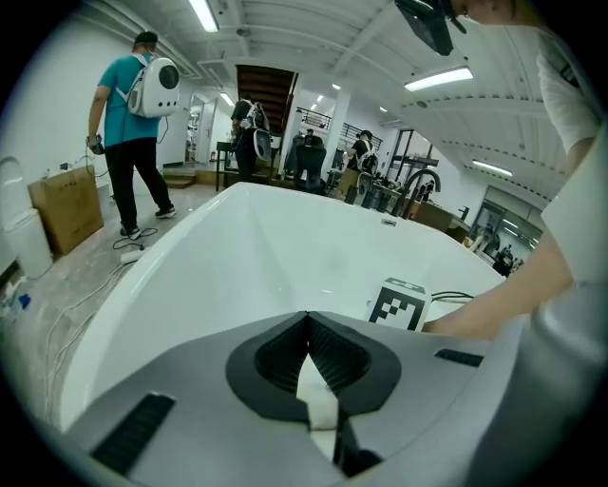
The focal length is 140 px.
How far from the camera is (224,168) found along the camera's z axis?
2.333m

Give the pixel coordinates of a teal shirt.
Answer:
[133,124]

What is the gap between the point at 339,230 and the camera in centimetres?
65.4

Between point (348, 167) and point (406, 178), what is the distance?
6.668m

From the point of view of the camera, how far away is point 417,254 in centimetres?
83.2

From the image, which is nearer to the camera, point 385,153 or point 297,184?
point 297,184

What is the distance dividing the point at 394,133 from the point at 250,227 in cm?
1048.4

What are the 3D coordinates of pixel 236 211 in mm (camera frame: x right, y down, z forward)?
(-206, -95, 396)

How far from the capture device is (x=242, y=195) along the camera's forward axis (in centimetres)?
47.2

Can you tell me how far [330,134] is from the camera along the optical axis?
2450 mm

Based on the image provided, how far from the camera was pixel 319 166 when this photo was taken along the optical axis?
1.999 metres

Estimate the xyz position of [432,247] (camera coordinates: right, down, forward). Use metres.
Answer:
(0.938, 0.031, 0.854)

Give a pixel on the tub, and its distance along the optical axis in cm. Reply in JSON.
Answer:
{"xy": [285, 247], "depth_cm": 62.0}

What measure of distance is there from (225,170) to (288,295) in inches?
105.63

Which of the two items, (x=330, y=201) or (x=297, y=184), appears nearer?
(x=330, y=201)

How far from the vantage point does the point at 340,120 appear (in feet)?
7.603

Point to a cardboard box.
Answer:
(66, 205)

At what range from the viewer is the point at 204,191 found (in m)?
2.156

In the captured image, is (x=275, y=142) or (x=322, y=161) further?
(x=275, y=142)

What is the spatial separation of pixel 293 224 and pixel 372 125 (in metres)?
10.425
